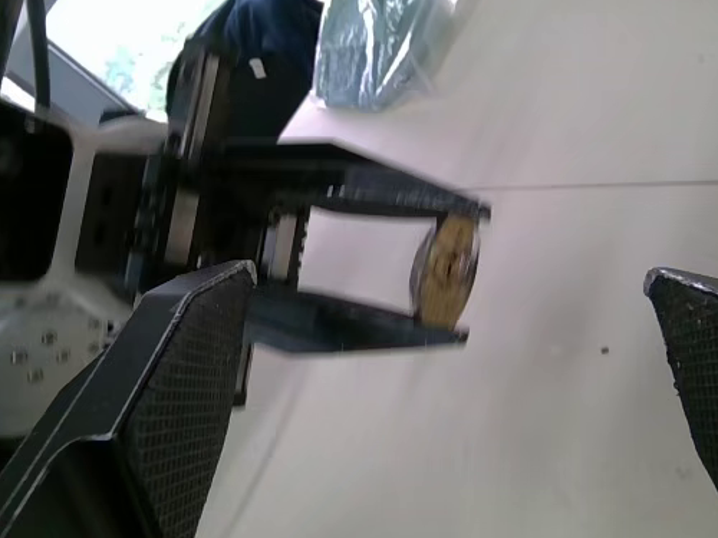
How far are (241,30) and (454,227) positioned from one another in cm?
92.1

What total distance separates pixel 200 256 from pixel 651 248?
20.1 centimetres

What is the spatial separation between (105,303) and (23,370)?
73 mm

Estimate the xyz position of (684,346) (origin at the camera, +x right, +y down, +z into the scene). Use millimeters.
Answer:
(52, 12, 91)

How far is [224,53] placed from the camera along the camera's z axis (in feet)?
0.490

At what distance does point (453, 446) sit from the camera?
0.274 m

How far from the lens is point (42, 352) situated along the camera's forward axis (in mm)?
205

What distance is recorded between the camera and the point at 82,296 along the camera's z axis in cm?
15.2

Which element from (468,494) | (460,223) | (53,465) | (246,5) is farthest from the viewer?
(246,5)

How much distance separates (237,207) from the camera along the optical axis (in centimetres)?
16.3

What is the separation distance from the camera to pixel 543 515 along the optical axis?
0.741ft

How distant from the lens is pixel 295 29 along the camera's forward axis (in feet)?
2.963

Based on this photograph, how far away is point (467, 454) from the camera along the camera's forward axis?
26.6 centimetres

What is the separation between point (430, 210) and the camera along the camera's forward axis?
130 mm

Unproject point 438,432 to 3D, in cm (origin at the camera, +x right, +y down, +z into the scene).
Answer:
(4.0, 8.1, 28.5)

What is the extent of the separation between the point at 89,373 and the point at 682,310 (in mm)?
88

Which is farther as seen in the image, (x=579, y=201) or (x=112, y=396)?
(x=579, y=201)

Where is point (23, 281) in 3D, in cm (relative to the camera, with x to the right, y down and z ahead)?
(-8.0, 0.3, 13.5)

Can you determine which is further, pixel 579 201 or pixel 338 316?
pixel 579 201

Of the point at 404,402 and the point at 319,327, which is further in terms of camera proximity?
the point at 404,402

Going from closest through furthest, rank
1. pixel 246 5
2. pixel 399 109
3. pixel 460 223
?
pixel 460 223, pixel 399 109, pixel 246 5

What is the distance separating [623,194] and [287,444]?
24.8 centimetres

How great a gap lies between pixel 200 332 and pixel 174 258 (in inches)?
2.92
